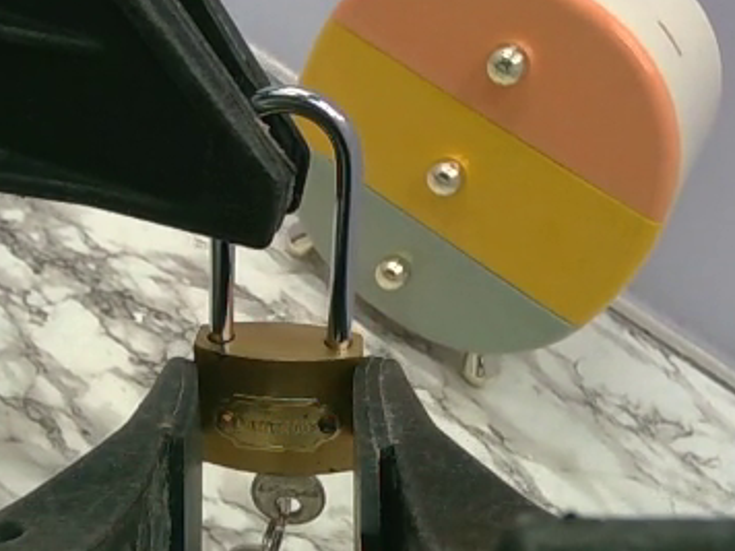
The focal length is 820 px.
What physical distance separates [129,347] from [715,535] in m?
0.462

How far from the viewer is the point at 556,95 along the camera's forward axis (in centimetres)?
42.4

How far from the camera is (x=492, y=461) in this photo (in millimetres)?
511

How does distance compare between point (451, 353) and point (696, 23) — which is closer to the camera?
point (696, 23)

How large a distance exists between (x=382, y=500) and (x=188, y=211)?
0.057 metres

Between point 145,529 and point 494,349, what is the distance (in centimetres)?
44.8

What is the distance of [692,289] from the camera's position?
2.234 feet

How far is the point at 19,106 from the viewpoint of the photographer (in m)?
0.119

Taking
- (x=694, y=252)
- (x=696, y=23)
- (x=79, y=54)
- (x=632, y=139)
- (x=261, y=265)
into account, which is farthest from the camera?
(x=694, y=252)

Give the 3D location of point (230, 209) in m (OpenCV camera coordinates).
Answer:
(-0.021, -0.010, 0.123)

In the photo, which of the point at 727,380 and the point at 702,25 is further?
the point at 727,380

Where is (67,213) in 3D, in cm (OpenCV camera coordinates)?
(-20.0, -4.1, 53.0)

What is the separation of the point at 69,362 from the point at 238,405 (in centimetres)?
33.9

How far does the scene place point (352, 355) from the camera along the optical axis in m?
0.142

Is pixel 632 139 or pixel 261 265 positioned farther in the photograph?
pixel 261 265

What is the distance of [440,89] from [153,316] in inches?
8.59

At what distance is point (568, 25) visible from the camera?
40.7cm

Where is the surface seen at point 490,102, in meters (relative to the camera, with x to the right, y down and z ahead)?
(0.066, -0.093, 0.441)

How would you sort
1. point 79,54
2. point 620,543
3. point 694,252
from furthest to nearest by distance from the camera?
point 694,252
point 79,54
point 620,543

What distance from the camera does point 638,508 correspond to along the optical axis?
527 millimetres

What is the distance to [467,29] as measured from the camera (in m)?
0.432

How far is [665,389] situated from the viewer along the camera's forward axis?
629 millimetres
